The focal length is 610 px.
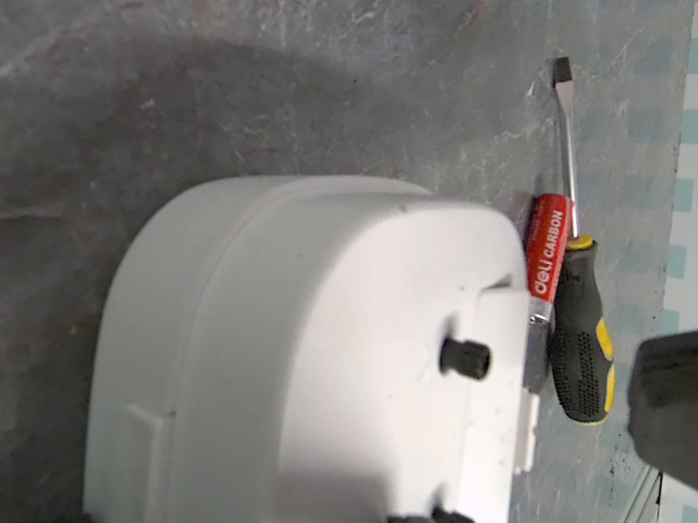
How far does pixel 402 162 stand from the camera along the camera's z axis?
0.559 ft

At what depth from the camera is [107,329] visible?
0.303 ft

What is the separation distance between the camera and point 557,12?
0.869 feet

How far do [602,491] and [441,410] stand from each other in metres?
0.408

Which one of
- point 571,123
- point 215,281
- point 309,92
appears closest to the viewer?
point 215,281

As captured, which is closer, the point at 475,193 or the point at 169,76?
the point at 169,76

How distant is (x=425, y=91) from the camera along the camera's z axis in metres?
0.176

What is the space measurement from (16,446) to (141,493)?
2.0cm

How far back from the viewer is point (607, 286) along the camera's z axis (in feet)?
1.340

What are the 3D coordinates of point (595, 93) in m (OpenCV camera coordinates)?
(0.117, -0.079, 0.330)

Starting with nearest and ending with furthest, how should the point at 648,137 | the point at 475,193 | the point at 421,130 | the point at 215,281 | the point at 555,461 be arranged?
the point at 215,281
the point at 421,130
the point at 475,193
the point at 555,461
the point at 648,137

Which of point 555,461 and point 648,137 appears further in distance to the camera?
point 648,137

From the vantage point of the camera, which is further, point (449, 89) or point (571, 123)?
point (571, 123)

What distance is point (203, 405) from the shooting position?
0.268ft

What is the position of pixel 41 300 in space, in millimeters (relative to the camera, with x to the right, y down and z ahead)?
(-45, 5, 84)

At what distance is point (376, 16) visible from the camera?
0.490 feet

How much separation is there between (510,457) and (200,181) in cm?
8.5

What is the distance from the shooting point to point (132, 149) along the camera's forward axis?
0.094m

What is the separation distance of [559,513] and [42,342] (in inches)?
13.69

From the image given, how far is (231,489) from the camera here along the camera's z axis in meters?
0.079

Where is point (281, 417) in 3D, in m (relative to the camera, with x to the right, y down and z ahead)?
(-0.009, 0.018, 0.077)

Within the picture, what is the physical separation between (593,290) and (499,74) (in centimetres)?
11.9
